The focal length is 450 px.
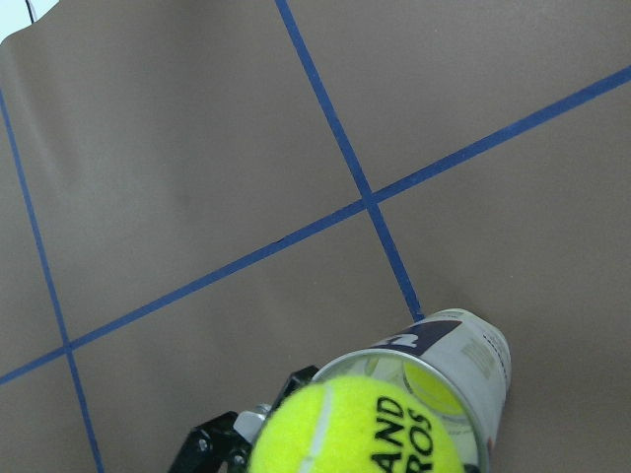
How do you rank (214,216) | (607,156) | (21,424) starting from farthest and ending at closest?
1. (21,424)
2. (214,216)
3. (607,156)

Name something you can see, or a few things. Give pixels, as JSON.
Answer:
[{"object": "holder", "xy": [472, 348]}]

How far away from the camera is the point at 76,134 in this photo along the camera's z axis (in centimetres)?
53.8

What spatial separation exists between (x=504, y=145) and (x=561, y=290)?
118 mm

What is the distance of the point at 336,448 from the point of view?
114 mm

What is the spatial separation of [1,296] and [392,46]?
56.2 centimetres

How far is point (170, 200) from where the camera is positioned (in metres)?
0.48

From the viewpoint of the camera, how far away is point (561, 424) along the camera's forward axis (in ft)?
1.09

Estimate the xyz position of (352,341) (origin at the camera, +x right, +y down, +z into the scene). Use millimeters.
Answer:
(32, 93, 398)

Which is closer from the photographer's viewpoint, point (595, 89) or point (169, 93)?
point (595, 89)

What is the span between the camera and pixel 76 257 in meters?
0.53

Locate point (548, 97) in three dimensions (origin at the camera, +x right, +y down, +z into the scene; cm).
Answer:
(17.6, -10.4, 34.4)

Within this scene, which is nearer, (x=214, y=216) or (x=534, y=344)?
(x=534, y=344)

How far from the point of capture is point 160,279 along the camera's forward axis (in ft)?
1.58

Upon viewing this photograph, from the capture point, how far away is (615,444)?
31.9 cm

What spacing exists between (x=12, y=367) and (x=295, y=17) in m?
0.54

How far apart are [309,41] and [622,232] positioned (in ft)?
0.99

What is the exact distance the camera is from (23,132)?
57.5 centimetres
